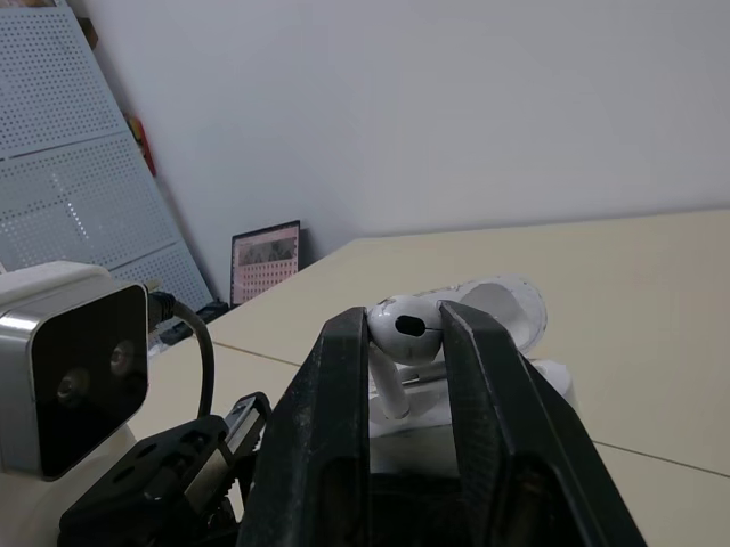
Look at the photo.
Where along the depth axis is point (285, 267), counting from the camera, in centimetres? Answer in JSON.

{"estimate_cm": 105.8}

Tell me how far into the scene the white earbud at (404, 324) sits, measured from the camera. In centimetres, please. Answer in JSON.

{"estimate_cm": 9.4}

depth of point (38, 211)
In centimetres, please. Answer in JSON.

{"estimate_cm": 107.5}

